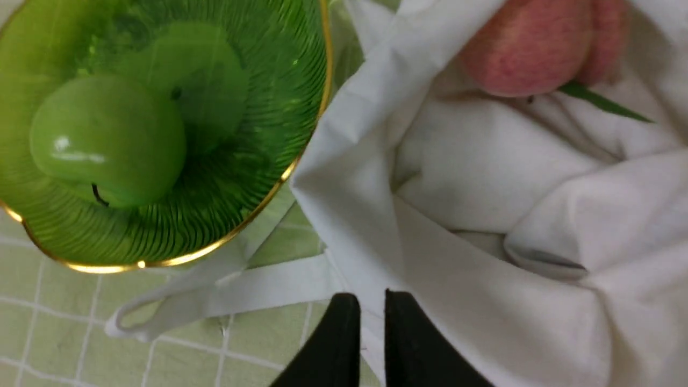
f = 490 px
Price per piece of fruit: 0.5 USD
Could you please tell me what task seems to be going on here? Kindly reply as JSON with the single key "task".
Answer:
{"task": "possibly handling fruit or a white cloth, though the exact task isn't clear from this photo"}
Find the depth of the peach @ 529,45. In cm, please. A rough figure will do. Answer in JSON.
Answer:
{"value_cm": 22}
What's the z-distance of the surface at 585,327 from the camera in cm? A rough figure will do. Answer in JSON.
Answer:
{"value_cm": 23}
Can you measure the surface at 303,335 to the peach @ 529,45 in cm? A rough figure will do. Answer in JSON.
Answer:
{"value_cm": 19}
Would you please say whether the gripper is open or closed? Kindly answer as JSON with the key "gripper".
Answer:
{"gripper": "slightly open"}
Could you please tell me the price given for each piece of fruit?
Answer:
The price given is 0.5 USD per piece of fruit.
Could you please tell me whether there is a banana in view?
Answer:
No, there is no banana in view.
